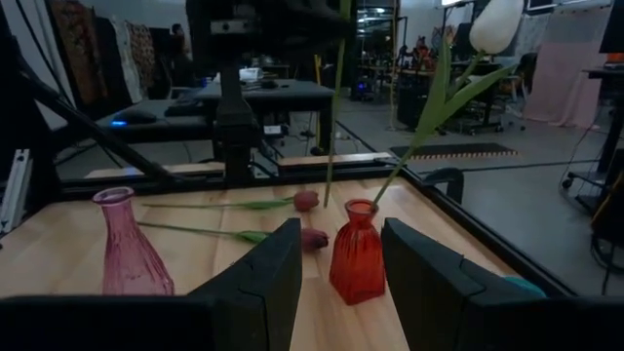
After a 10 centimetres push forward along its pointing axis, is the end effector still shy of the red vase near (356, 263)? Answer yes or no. Yes
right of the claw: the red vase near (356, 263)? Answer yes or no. Yes
